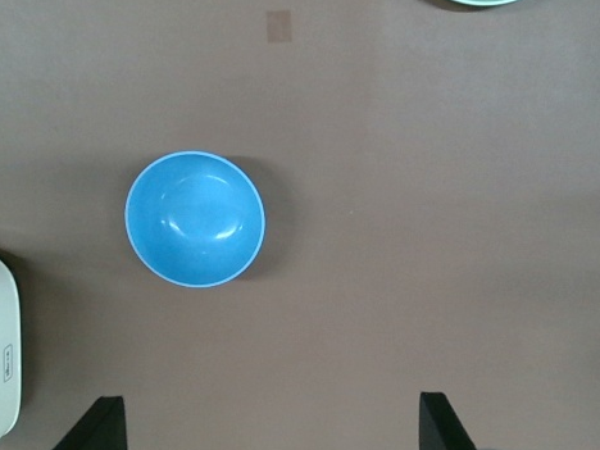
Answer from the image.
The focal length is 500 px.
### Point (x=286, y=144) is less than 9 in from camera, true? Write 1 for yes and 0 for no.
0

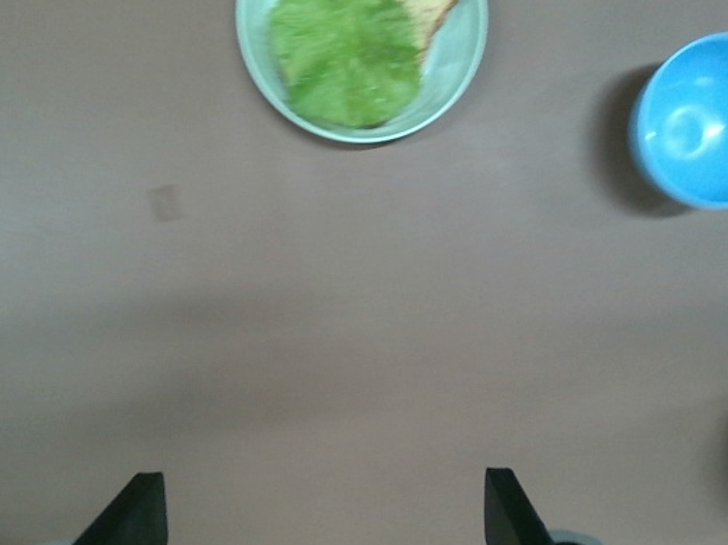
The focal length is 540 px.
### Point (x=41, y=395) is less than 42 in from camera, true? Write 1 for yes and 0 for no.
1

